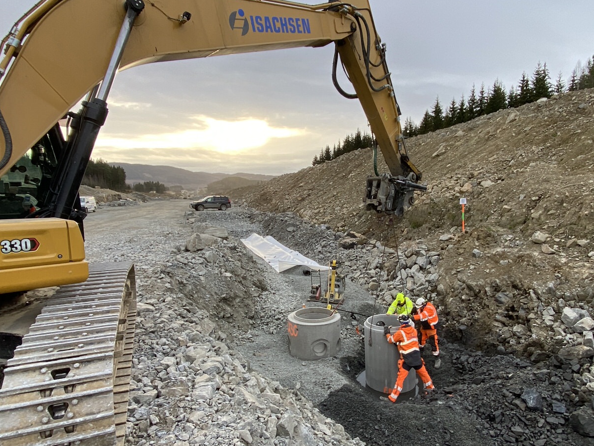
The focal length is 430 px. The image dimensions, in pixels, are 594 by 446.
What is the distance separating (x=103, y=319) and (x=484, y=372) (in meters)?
5.16

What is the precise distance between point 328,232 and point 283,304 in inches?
263

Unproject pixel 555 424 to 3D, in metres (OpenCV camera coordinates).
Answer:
(2.99, 2.34, 4.61)

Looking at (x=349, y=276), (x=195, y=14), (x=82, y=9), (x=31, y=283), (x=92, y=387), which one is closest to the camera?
(x=92, y=387)

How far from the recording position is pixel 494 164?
12745 millimetres

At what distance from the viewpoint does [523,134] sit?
44.4 feet

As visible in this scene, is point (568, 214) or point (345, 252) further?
point (345, 252)

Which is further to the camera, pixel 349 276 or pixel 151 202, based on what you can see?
pixel 151 202

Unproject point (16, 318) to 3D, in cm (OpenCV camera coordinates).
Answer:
(-213, 74, 340)

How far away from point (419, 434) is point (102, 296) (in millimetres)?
3672

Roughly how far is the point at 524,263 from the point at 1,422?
25.6 feet

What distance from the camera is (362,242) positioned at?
42.9 ft

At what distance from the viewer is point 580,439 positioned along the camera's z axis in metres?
4.36

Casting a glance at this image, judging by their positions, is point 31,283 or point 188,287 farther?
point 188,287

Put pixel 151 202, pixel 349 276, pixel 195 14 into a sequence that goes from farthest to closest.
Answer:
1. pixel 151 202
2. pixel 349 276
3. pixel 195 14

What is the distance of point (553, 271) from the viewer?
23.2 feet

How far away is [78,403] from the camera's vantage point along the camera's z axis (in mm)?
2436

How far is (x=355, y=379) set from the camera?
21.1 feet

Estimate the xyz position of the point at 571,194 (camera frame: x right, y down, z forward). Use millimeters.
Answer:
(5899, -606, 8767)

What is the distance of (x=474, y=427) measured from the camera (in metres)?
4.73

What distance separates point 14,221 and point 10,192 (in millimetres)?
1372

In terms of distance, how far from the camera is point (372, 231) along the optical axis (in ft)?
45.4

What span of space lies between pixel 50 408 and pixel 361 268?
9.60 m
